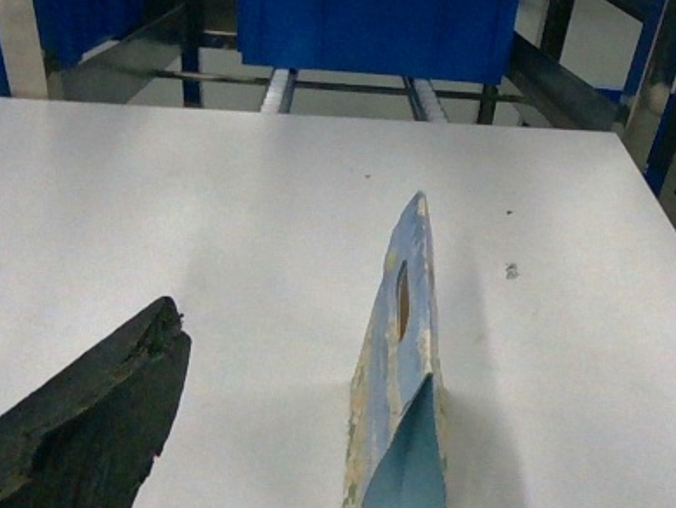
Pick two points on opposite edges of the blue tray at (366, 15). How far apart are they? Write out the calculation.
Physical span ~ 43.8 cm
Opposite edges: (237, 5), (512, 28)
Apparent span = sqrt((512 - 237)**2 + (28 - 5)**2) = 276 px
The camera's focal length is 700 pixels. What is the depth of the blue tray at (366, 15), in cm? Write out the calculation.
Distance = focal length * physical span / apparent span = 700 * 43.8 / 276 = 111.1 cm
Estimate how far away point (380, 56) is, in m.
1.14
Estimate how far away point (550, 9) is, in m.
1.36
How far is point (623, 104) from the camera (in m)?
0.77
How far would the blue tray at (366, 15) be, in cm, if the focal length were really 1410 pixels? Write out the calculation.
Distance = focal length * physical span / apparent span = 1410 * 43.8 / 276 = 223.8 cm
